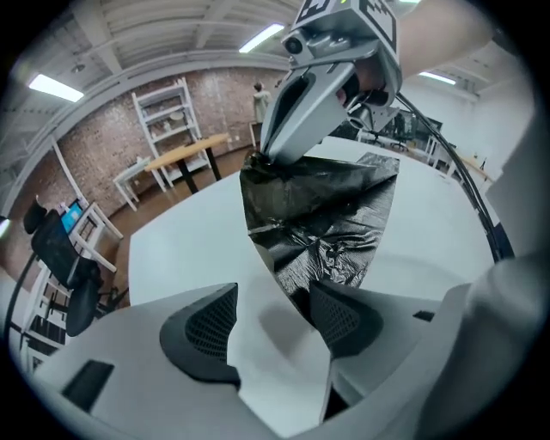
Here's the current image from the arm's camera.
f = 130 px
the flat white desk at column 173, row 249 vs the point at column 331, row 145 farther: point at column 331, row 145
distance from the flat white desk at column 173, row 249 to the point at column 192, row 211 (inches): 3.4
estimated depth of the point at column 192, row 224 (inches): 7.8
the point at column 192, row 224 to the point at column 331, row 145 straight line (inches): 20.1
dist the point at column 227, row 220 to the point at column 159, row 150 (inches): 138.5
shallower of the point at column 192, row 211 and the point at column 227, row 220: point at column 227, row 220
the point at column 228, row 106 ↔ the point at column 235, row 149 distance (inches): 48.4
